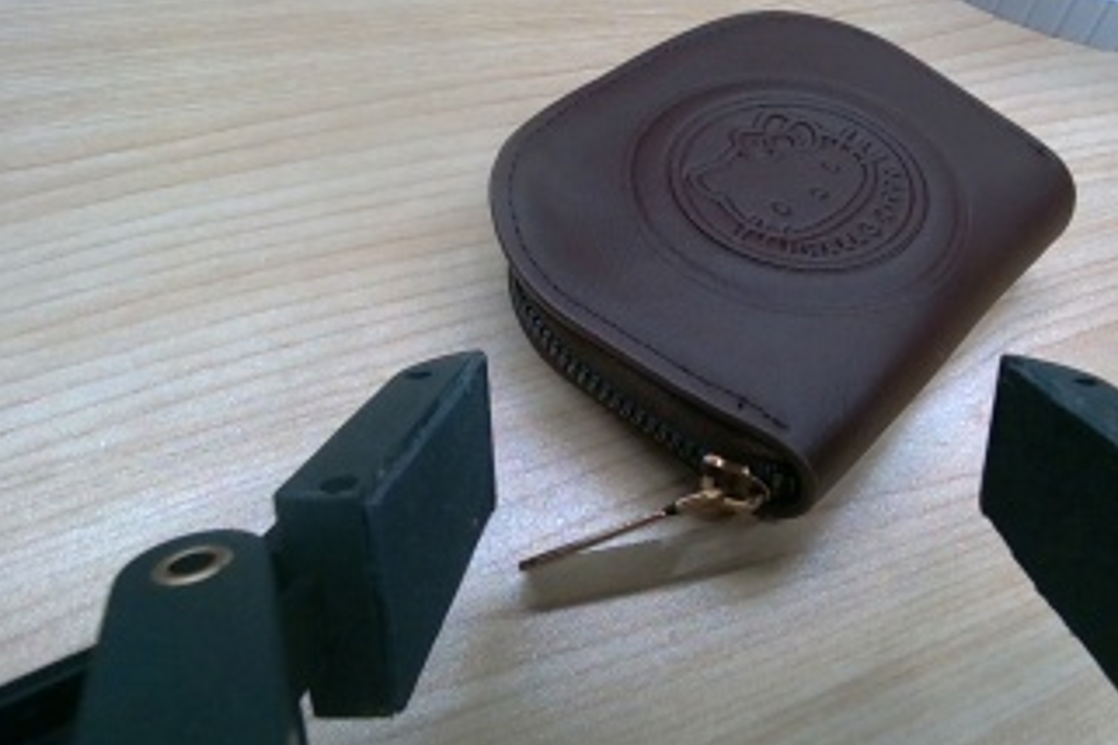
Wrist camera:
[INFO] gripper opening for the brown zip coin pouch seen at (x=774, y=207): 8.6 centimetres
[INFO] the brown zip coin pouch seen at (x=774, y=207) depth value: 13.8 centimetres
